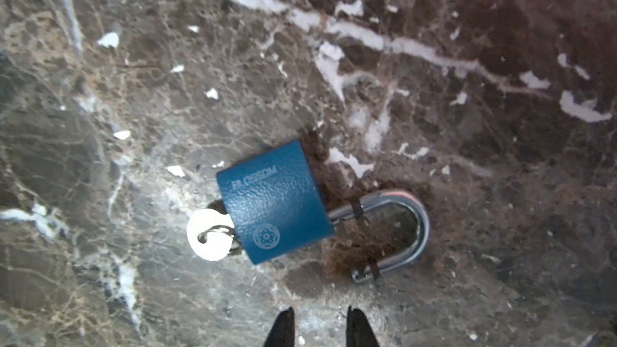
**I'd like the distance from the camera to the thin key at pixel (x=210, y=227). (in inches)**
It's about 4.4 in away.

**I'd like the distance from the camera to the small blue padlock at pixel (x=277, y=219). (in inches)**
It's about 4.1 in away.

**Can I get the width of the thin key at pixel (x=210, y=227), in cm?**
Maybe 2.0 cm.

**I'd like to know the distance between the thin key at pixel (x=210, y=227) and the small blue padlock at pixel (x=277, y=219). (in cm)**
I get 2.9 cm.

